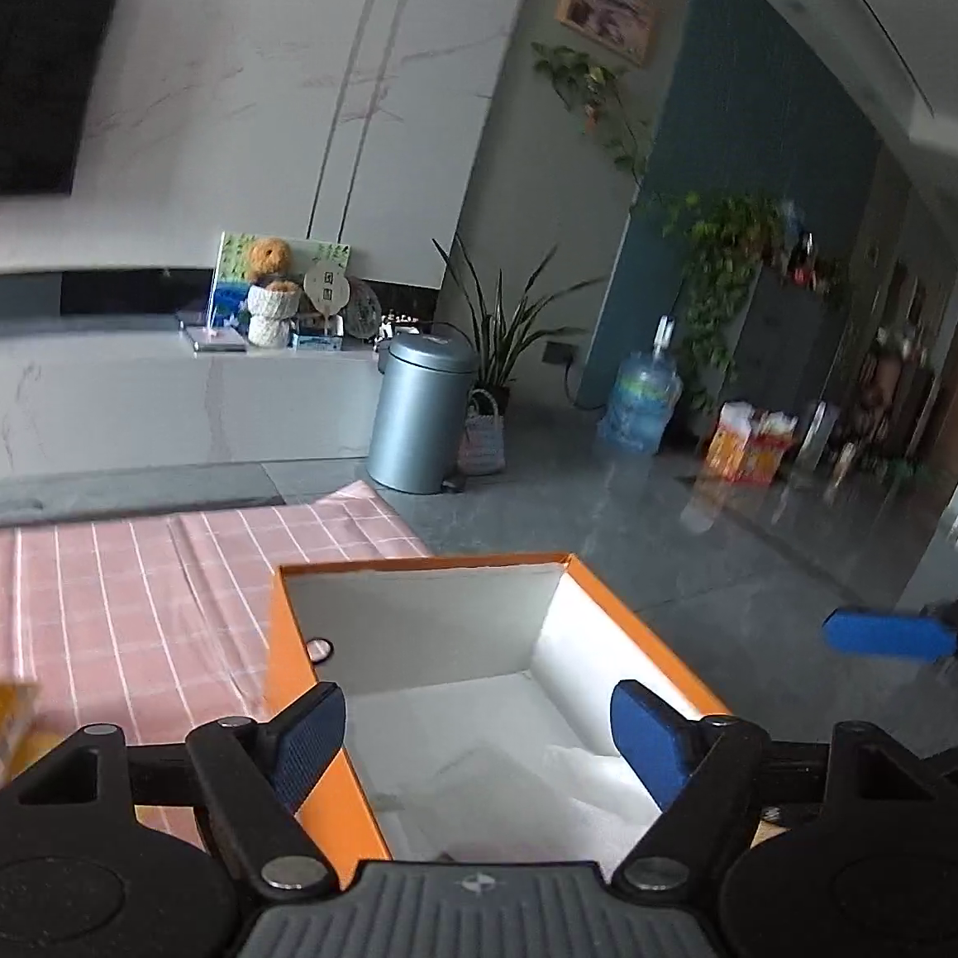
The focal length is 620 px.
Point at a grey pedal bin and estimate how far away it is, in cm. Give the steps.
Position in the image: (421, 417)
Opposite edges: (407, 493), (435, 335)
Span in the image = sqrt((435 - 407)**2 + (493 - 335)**2) = 160 px
True span ~ 42.8 cm
Depth = focal length * true span / span in the image = 620 * 42.8 / 160 = 165.8 cm
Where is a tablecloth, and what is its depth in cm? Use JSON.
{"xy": [86, 607], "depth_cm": 39.6}
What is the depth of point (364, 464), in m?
1.736
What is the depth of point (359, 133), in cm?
143.3
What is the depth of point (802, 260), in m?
2.540
